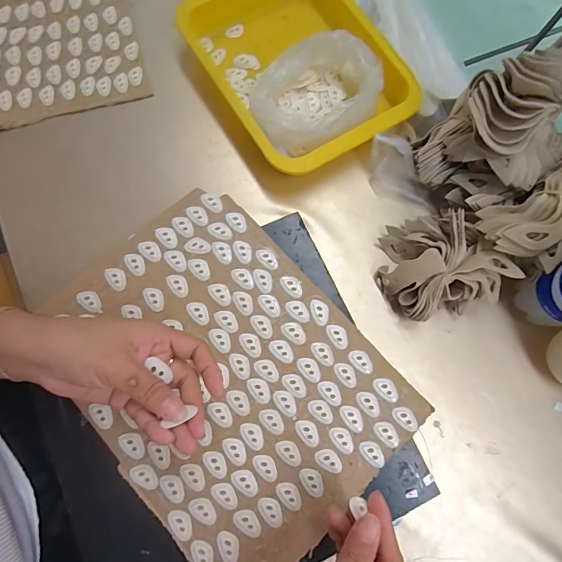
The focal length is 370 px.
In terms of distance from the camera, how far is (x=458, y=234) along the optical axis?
14.64 inches

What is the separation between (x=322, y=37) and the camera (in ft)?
1.321

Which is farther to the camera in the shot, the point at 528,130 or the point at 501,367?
the point at 501,367

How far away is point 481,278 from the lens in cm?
36.9

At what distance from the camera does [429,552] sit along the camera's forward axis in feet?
1.140

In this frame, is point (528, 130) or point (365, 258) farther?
point (365, 258)

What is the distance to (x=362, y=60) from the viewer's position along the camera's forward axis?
415mm

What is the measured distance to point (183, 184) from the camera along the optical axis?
422mm

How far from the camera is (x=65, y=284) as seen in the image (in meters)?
0.366

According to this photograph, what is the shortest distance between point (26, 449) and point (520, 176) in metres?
0.526

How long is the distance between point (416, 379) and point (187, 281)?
252mm

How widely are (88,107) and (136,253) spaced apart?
203 millimetres

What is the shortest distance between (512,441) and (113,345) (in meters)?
0.389

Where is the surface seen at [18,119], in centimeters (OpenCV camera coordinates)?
(-30.3, -18.6, 42.3)

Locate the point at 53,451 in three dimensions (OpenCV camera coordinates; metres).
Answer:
(-0.205, 0.153, 0.330)

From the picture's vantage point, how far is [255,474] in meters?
0.332

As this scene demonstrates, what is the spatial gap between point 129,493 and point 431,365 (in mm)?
314

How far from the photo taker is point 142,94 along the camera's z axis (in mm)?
440

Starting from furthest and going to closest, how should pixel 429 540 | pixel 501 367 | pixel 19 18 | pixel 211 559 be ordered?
pixel 19 18, pixel 501 367, pixel 429 540, pixel 211 559

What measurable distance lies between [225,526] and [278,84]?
0.447 metres

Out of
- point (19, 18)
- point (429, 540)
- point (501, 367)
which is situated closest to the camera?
point (429, 540)

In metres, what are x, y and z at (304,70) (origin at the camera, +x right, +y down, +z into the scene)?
(0.027, -0.242, 0.428)

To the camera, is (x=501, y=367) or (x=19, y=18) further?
(x=19, y=18)
